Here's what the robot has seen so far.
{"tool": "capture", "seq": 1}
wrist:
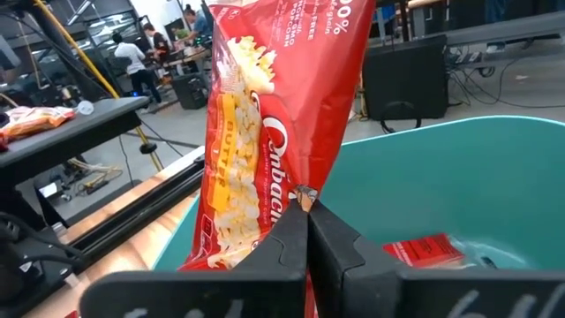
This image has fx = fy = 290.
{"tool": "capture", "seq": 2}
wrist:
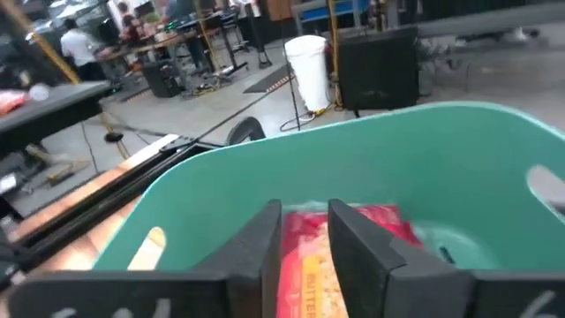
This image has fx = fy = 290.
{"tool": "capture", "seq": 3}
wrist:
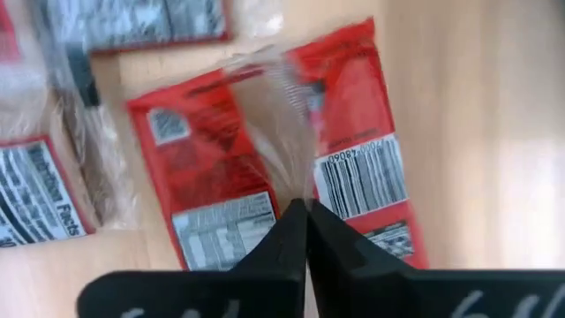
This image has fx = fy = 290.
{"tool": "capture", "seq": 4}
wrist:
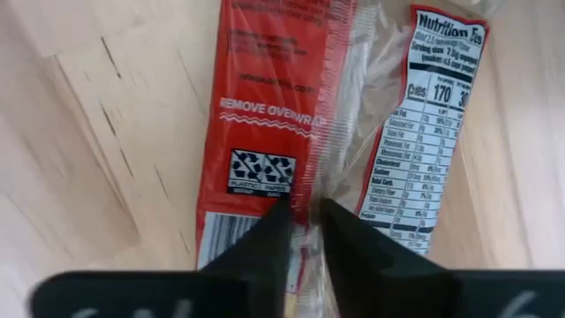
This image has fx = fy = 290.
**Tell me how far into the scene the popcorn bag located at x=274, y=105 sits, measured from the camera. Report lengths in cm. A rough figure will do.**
9 cm.

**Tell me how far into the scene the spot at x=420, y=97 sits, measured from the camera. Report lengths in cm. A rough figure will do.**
10 cm.

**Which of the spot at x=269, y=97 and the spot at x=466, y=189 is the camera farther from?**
The spot at x=466, y=189.

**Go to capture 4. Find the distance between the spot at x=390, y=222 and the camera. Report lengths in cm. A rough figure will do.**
10 cm.

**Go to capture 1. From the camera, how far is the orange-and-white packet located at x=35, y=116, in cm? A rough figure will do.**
73 cm.

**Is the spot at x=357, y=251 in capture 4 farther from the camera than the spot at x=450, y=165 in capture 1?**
No.

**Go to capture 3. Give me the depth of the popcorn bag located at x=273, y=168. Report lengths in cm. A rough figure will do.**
12 cm.

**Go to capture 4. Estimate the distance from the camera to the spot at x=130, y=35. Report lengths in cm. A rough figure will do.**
9 cm.

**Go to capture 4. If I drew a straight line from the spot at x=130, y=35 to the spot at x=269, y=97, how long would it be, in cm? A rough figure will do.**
5 cm.

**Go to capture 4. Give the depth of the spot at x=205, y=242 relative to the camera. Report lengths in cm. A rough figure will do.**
10 cm.

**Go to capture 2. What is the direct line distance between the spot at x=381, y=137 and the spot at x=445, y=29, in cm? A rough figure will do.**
229 cm.

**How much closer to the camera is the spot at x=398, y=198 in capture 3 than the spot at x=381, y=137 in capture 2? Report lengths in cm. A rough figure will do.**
10 cm.

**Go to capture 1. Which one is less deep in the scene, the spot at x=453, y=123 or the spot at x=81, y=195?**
The spot at x=453, y=123.

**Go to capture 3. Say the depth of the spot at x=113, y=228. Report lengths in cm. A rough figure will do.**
12 cm.

